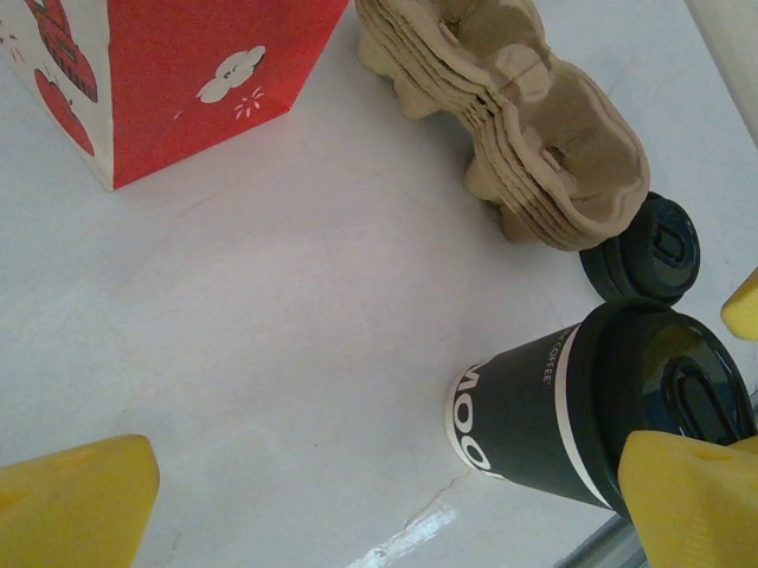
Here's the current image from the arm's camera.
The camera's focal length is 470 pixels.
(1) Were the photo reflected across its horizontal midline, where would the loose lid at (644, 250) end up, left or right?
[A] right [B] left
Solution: [A]
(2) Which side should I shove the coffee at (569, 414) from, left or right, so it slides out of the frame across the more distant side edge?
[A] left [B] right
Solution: [B]
